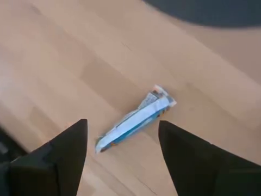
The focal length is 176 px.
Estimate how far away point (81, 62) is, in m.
0.29
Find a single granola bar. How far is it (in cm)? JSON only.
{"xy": [134, 120], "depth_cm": 25.0}
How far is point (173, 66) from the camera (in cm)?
24.5
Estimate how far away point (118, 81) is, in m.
0.28
